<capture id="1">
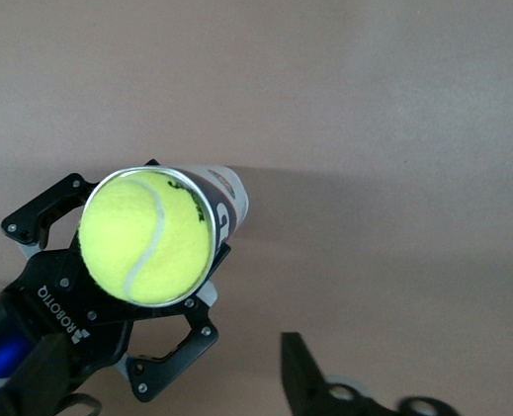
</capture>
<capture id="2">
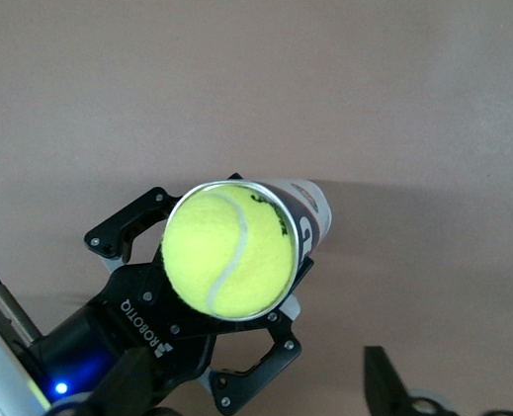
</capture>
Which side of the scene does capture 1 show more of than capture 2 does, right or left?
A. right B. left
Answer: A
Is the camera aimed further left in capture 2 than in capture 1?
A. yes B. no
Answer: A
